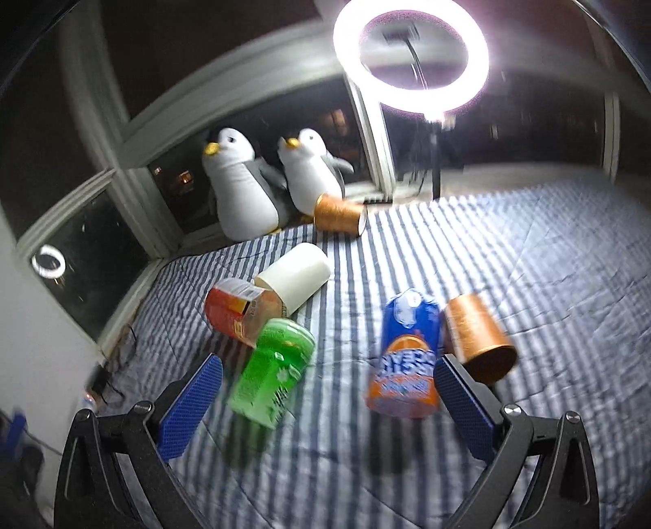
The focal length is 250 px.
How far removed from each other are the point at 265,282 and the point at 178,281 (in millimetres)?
377

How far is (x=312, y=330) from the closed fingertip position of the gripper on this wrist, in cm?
21.4

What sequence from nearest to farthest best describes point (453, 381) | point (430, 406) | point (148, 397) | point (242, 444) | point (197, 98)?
point (453, 381) → point (430, 406) → point (242, 444) → point (148, 397) → point (197, 98)

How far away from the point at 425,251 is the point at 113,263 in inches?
33.28

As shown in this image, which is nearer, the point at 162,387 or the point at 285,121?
the point at 162,387

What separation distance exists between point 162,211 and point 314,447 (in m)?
0.816

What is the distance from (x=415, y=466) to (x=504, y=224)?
16.47 inches

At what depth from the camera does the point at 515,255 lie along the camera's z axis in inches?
12.43

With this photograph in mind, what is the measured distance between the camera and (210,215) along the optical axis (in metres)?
0.721

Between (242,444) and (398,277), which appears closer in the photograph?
(242,444)

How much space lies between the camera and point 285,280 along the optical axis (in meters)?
0.340

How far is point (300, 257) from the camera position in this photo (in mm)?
361

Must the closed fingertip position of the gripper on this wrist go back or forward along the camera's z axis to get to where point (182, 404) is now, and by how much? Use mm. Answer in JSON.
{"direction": "back", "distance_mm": 56}

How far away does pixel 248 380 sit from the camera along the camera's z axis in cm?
24.1

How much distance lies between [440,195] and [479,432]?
0.513 meters

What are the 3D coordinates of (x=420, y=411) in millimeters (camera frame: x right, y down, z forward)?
(88, 120, 200)

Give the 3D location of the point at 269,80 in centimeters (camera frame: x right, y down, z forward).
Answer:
(-12.5, -43.9, 40.4)

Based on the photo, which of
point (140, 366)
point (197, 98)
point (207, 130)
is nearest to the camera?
point (140, 366)

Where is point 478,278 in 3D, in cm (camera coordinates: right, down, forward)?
(21.8, -0.6, 31.5)

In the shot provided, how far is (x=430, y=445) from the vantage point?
0.625ft

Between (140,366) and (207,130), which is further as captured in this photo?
(207,130)

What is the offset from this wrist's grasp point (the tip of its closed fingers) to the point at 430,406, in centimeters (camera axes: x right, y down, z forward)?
(8.8, 7.0, 5.6)

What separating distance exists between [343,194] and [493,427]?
0.570 m

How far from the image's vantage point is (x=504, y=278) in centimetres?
29.7

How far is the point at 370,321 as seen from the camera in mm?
323

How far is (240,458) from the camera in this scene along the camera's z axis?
22.6 centimetres

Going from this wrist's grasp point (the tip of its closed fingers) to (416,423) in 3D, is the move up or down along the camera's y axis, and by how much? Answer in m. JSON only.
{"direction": "down", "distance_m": 0.104}
